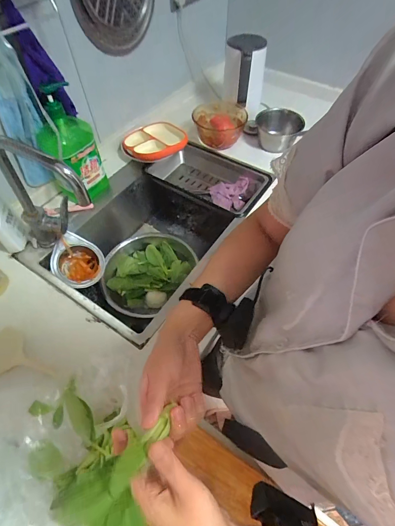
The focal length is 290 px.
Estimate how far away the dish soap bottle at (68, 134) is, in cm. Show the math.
Edge pixels: (40, 85), (99, 195)
Actual size ≈ 33.1 cm
Apparent size = sqrt((99 - 40)^2 + (195 - 85)^2) = 125 px
Depth = focal length * actual size / apparent size = 290 * 33.1 / 125 = 76.8 cm
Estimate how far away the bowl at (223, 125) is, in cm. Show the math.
Edge pixels: (191, 118), (247, 118)
Actual size ≈ 19.0 cm
Apparent size = 247 - 191 = 56 px
Depth = focal length * actual size / apparent size = 290 * 19.0 / 56 = 98.4 cm
